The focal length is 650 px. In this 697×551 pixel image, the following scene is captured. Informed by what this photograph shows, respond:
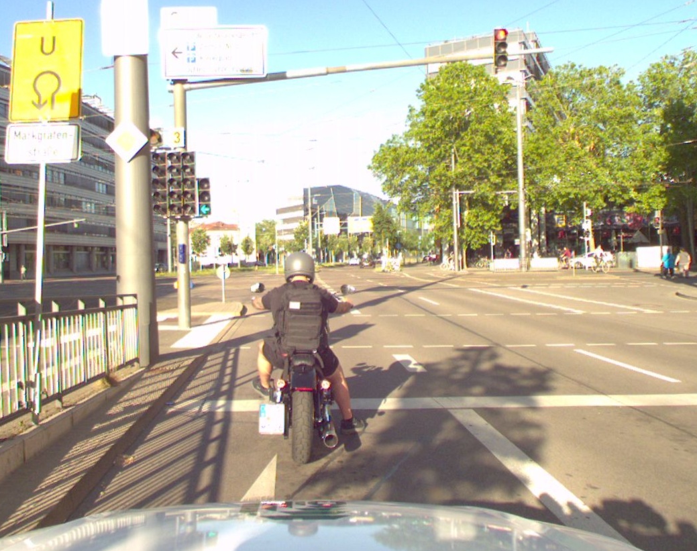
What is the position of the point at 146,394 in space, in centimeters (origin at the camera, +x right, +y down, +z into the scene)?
(-212, 122, 662)

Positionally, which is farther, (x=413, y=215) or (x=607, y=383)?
(x=413, y=215)

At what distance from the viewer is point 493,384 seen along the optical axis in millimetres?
8026

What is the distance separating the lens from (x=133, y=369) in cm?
821

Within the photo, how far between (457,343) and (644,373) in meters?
3.34

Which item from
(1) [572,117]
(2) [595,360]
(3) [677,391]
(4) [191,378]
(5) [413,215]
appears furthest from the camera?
(5) [413,215]

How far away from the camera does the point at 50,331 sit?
1350 centimetres

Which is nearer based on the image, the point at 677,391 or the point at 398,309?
the point at 677,391

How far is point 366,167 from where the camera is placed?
71.2 meters

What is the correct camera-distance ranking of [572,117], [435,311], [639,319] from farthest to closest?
[572,117] > [435,311] > [639,319]

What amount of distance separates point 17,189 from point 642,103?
6759 centimetres

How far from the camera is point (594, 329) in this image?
45.2ft

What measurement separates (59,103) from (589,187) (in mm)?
61135

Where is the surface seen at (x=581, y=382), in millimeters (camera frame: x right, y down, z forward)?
(2714, 1241, 8109)

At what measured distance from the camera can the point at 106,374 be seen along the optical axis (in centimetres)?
671

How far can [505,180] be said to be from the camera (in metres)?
65.8

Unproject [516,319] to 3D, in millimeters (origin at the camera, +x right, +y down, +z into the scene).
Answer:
(3874, 1014, 15893)

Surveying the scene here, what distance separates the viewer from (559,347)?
11.0 meters

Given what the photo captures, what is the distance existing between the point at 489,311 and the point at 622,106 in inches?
2178

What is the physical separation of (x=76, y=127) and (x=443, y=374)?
5456 mm

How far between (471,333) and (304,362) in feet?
27.7

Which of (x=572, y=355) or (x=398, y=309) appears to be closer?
(x=572, y=355)

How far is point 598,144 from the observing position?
62.6 metres
